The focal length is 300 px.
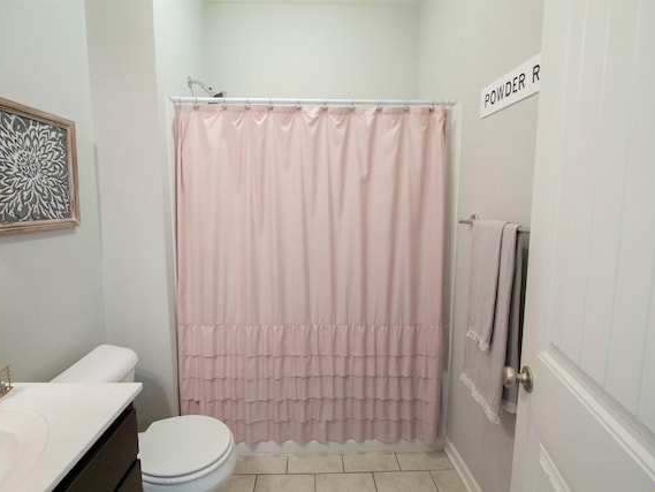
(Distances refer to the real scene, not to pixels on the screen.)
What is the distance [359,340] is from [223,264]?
2.77ft

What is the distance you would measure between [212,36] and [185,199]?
1.28m

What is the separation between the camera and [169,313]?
61.3 inches

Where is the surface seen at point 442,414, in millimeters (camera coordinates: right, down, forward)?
(669, 982, 1798)

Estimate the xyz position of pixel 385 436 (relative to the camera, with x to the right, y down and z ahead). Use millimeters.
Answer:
(328, 1095, 1765)

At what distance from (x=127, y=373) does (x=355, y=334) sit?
1086 millimetres

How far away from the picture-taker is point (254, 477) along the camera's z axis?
1612mm

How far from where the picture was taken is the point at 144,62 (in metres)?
1.40

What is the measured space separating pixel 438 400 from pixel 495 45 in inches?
68.8

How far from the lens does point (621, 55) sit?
0.50 metres

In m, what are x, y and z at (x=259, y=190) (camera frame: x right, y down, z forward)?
(-0.36, -0.29, 1.59)

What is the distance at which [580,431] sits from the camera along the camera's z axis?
58 centimetres

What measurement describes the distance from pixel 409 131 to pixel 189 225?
125cm

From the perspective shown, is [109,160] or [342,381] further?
[342,381]

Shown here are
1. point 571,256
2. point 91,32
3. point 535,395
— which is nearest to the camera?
point 571,256

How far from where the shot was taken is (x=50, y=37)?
3.85 feet

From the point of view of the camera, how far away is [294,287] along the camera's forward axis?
163cm

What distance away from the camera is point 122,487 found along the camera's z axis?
0.80 meters

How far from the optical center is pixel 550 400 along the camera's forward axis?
0.68 metres

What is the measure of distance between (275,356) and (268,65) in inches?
75.1

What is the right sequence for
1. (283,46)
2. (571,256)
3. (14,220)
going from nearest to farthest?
(571,256), (14,220), (283,46)

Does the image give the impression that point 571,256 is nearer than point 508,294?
Yes

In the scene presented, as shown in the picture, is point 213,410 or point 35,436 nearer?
point 35,436
